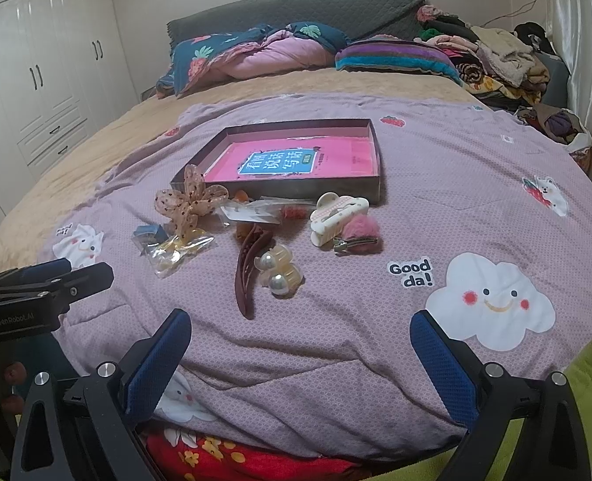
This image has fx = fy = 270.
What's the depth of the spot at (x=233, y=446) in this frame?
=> ~23 centimeters
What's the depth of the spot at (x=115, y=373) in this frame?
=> ~6 centimeters
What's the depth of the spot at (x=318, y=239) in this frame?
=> ~29 centimeters
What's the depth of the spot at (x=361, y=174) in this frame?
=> ~39 centimeters
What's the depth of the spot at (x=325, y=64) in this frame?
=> ~125 centimeters
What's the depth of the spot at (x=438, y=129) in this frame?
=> ~48 centimeters
